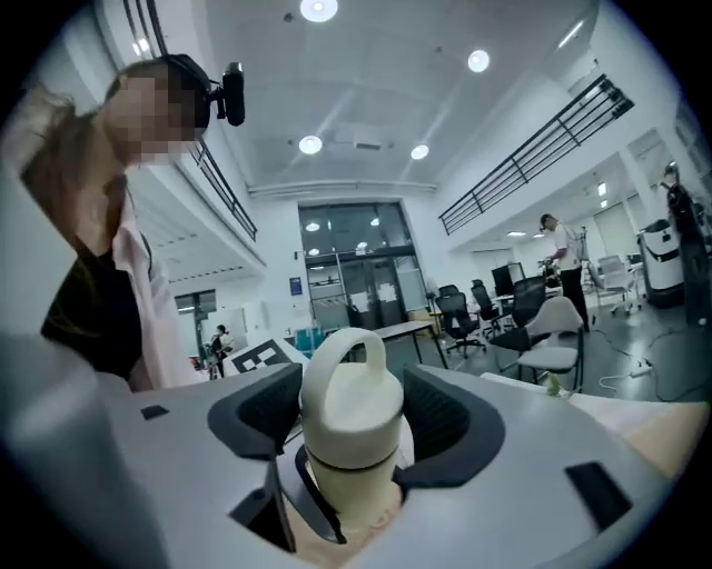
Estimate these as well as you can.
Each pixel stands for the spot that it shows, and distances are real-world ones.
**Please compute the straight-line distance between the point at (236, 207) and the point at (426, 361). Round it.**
It's about 483 centimetres.

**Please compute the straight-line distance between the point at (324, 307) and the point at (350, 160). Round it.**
It's about 420 centimetres.

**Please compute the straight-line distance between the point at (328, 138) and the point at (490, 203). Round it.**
It's about 449 centimetres.

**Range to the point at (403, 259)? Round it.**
Approximately 518 centimetres.

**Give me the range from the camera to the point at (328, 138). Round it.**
The camera is 341 centimetres from the point at (328, 138).

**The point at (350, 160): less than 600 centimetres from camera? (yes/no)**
yes

